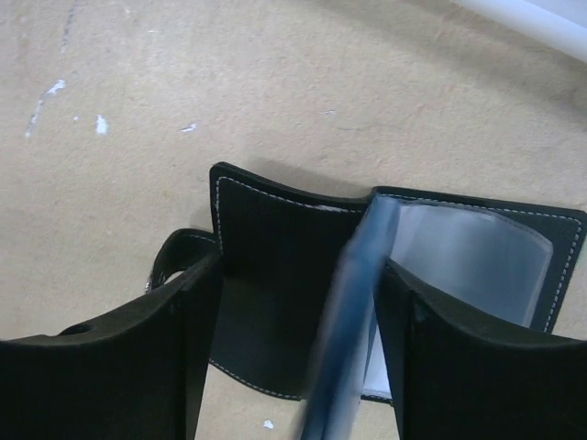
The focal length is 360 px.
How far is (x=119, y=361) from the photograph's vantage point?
6.5 cm

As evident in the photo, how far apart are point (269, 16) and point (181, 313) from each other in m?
0.104

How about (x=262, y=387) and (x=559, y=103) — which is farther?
(x=262, y=387)

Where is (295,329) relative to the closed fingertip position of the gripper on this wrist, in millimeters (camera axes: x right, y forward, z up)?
(0, 3, -29)

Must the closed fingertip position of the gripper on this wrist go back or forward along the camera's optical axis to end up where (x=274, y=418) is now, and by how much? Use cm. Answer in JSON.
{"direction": "forward", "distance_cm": 3.7}

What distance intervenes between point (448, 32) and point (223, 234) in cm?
10.9

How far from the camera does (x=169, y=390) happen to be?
0.089 meters

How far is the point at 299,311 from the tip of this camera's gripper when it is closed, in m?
0.020

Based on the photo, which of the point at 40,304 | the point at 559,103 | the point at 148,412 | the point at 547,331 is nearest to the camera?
the point at 148,412

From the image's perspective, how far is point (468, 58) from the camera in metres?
0.125

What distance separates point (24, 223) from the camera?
0.534ft

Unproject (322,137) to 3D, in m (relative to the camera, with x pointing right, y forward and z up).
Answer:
(0.009, 0.138, 0.033)

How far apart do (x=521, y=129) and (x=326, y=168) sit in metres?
0.073

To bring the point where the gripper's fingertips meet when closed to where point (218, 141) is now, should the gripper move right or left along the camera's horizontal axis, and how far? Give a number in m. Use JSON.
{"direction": "left", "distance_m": 0.031}

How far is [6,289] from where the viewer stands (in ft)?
0.577

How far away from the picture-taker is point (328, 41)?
0.418ft

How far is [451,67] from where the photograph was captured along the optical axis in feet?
0.414

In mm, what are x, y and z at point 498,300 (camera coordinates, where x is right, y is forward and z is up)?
(79, 142, -30)

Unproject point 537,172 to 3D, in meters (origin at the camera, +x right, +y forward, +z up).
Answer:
(0.090, 0.135, 0.020)

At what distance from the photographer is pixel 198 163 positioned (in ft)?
0.480

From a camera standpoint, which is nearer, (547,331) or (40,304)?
(547,331)

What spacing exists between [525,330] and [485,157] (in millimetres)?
81

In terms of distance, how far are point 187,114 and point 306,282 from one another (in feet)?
0.267

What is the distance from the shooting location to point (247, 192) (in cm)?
13.3

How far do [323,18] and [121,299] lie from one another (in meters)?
0.150

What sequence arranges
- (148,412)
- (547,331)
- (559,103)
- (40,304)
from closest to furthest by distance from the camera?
(148,412) → (559,103) → (547,331) → (40,304)

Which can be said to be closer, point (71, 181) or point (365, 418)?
point (71, 181)
